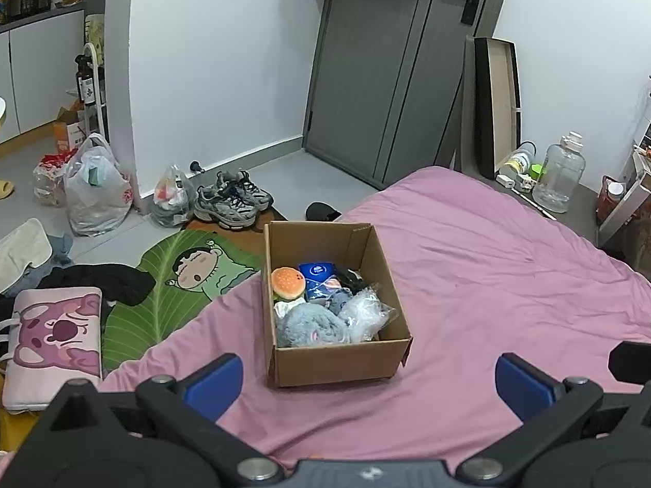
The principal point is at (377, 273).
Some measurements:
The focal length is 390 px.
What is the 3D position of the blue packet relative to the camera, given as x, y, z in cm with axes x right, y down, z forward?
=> (-7.6, 1.0, 54.7)
